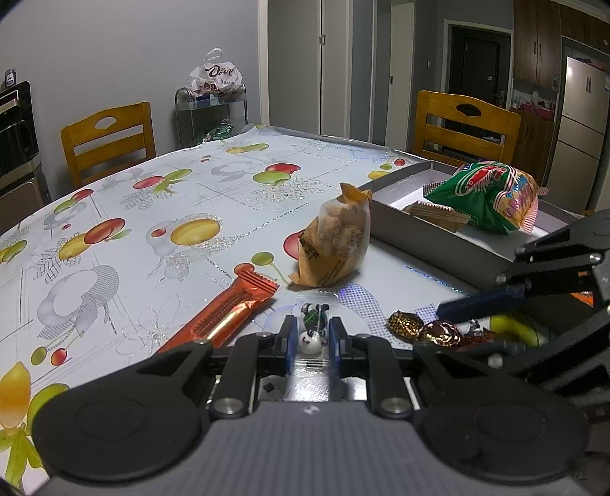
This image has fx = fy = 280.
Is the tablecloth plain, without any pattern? No, it's printed with fruit.
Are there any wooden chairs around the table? Yes, there are wooden chairs at the far side of the table.
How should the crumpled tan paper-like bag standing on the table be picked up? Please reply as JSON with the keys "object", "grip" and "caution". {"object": "crumpled tan bag", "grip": "close the fingers gently around its sides", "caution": "avoid squeezing hard, as the soft packaging could crush or tear"}
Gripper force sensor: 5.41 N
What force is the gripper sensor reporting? The gripper force sensor is reporting 5.41 N.
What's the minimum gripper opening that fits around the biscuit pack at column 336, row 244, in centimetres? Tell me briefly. 4.7 centimetres
